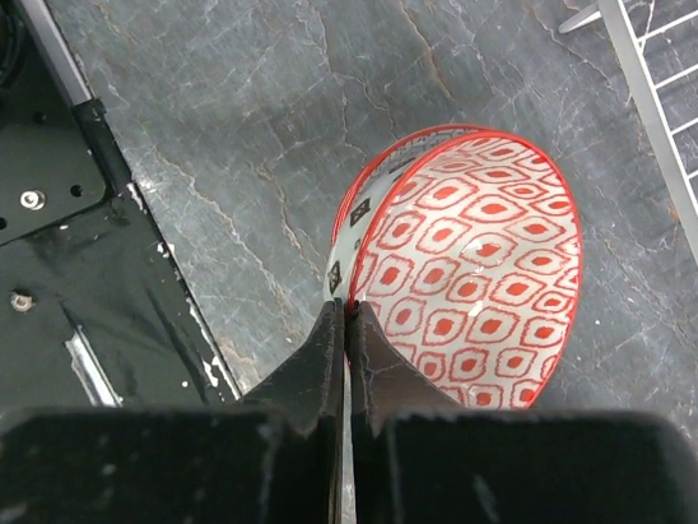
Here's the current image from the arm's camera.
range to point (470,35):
29.0 cm
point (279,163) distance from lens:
27.8 cm
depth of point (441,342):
18.4 cm
